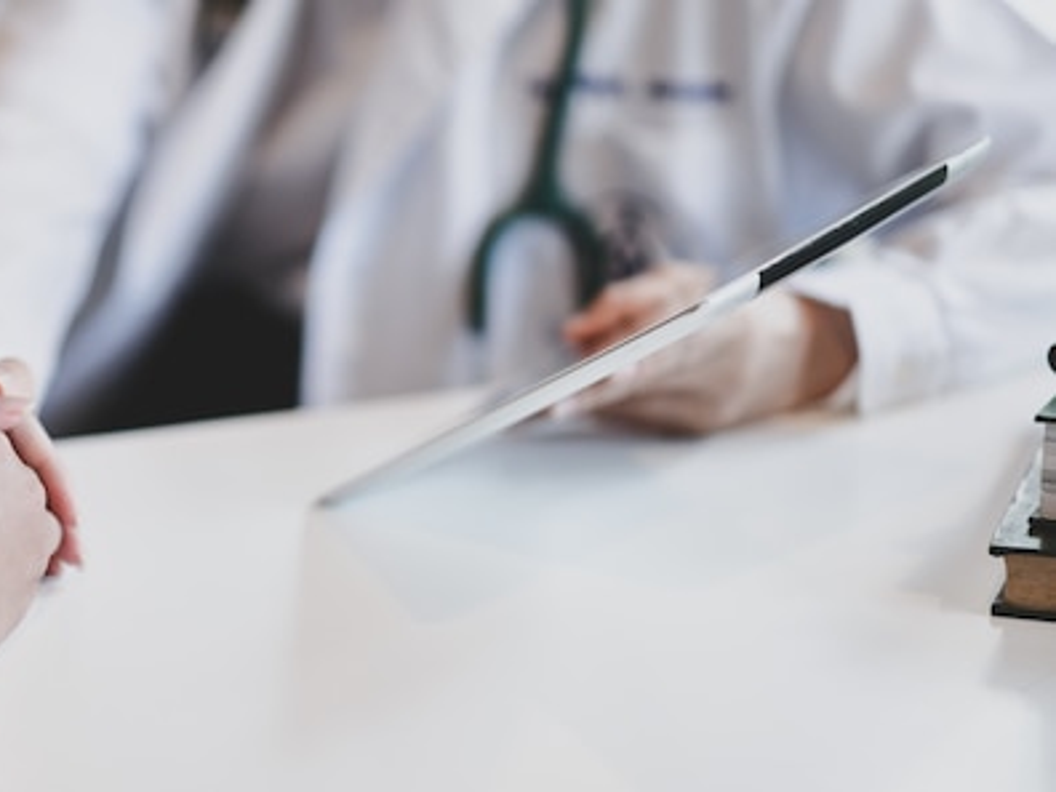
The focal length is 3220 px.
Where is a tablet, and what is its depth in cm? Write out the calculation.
Pixel: (668, 326)
Opposite edges: (321, 502), (988, 145)
Apparent size = √((988 − 321)² + (502 − 145)²) = 757 px
Physical size ≈ 23.0 cm
Distance = focal length × physical size / apparent size = 3220 × 23.0 / 757 = 97.8 cm
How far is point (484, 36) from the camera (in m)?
1.364
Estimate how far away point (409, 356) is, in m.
1.422
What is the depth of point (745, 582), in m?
1.046
